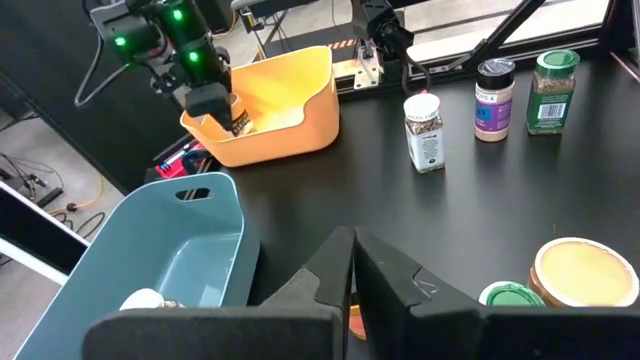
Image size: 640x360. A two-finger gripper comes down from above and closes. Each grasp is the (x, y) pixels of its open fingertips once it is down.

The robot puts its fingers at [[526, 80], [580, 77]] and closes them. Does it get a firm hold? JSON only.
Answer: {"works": true}

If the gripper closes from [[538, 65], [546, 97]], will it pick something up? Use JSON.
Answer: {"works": true}

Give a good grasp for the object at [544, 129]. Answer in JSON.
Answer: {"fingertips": [[524, 79], [585, 80]]}

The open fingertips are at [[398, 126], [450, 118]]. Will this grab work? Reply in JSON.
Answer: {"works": true}

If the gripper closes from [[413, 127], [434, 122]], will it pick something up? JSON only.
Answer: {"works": false, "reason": "too_narrow"}

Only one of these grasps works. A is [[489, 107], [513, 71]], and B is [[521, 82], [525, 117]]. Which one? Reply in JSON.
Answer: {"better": "A", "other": "slips"}

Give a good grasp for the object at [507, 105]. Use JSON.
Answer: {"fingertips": [[468, 89], [521, 86]]}

